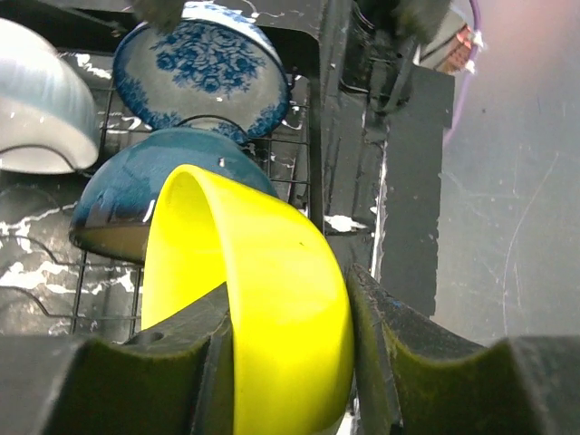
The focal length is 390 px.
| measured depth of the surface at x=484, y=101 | 382 millimeters |
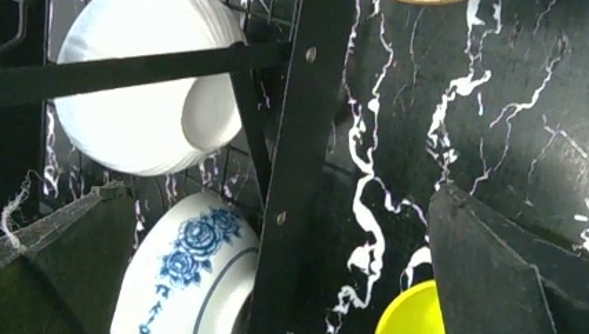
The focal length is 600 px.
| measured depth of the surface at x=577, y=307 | 72 millimeters |
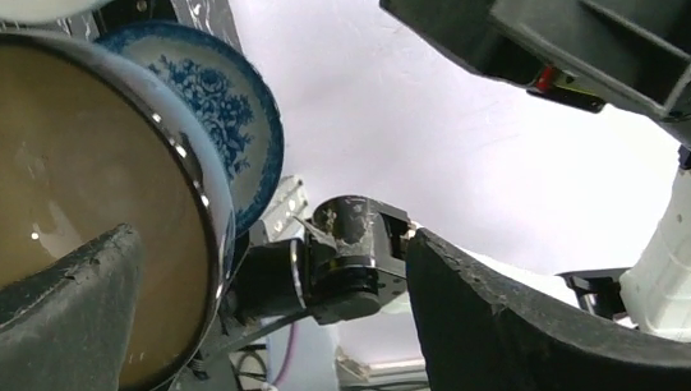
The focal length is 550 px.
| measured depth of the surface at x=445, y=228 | 729 millimeters |
